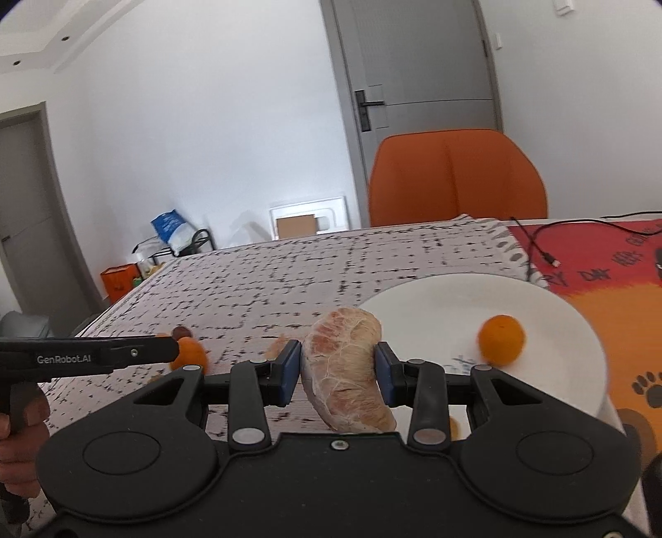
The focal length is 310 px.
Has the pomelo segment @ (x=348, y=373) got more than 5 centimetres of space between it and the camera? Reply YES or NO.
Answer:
YES
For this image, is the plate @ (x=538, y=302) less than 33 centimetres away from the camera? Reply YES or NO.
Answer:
YES
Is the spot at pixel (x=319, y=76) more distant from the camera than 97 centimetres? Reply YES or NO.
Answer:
YES
